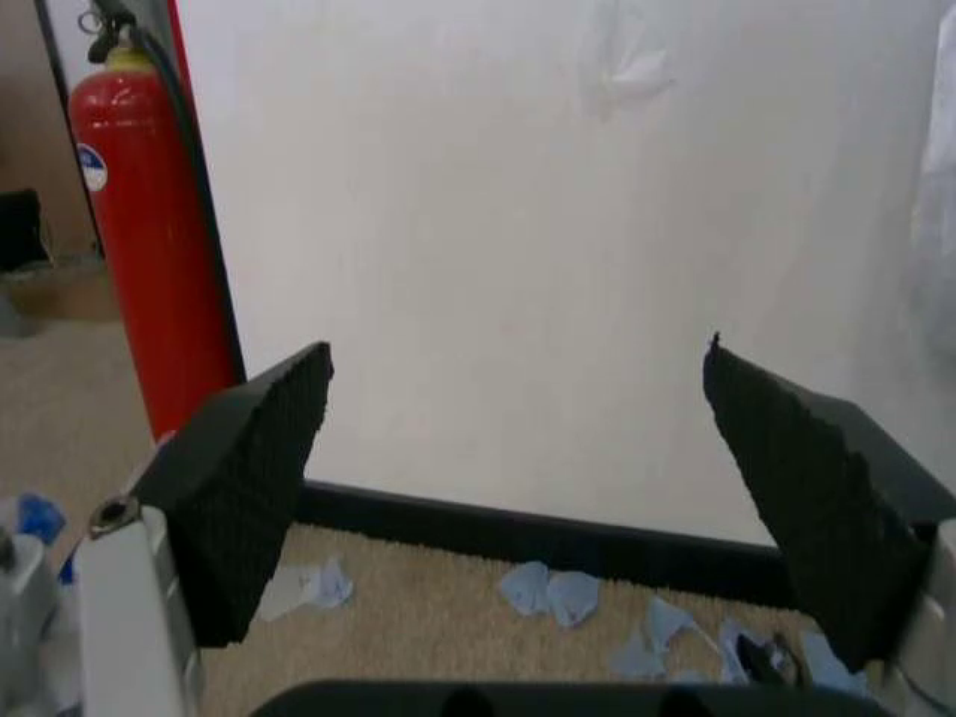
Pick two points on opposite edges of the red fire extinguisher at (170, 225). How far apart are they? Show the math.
Actual span ≈ 12.0 cm
Endpoints: (103, 244), (208, 215)
Span in the image = √((208 − 103)² + (244 − 215)²) = 109 px
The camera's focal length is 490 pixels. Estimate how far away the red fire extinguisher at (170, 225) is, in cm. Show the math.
Distance = focal length × actual span ÷ span in the image = 490 × 12.0 ÷ 109 = 53.9 cm
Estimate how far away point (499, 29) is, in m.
0.410
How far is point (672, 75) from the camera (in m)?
0.385
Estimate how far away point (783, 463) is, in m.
0.098
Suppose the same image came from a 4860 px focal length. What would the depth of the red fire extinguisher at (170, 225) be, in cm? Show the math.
Distance = focal length × actual span ÷ span in the image = 4860 × 12.0 ÷ 109 = 535.0 cm
